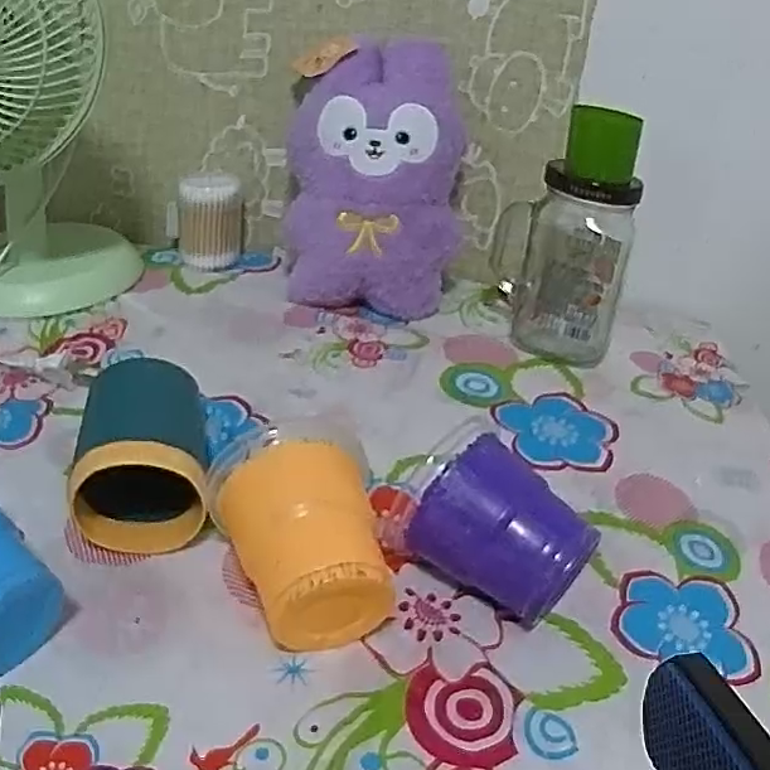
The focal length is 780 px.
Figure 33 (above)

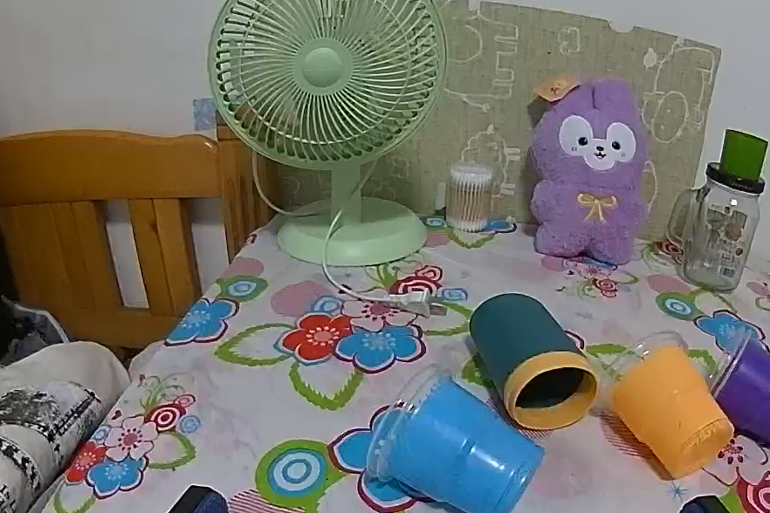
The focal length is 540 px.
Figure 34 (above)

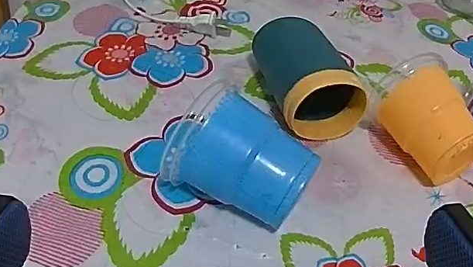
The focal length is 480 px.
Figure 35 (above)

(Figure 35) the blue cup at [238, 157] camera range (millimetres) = 275
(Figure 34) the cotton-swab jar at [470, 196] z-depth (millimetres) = 649
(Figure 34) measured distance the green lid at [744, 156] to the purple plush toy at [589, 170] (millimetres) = 183
